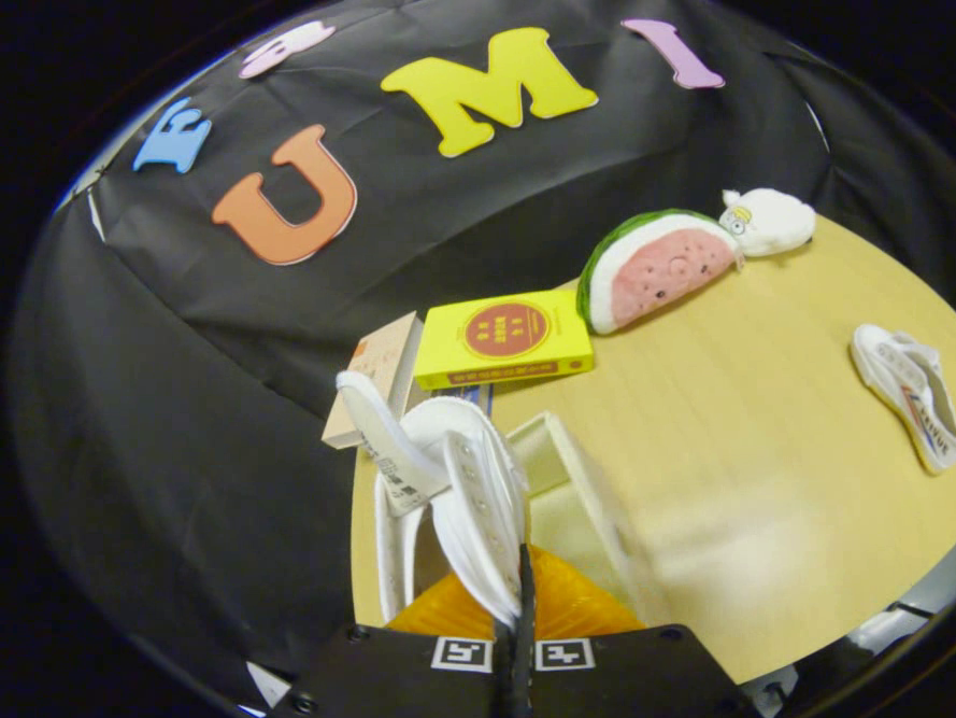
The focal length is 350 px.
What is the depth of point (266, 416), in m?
0.70
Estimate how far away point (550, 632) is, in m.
0.08
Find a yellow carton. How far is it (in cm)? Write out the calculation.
Pixel: (509, 337)
Edges: (419, 348), (585, 328)
Size in the image = √((585 - 419)² + (348 - 328)²) = 167 px
True size ≈ 26.0 cm
Distance = focal length · true size / size in the image = 350 · 26.0 / 167 = 54.5 cm
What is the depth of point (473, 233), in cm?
64.4
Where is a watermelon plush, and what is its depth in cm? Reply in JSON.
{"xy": [671, 249], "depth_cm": 43.8}
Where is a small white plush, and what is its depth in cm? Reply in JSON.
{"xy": [767, 219], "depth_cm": 40.2}
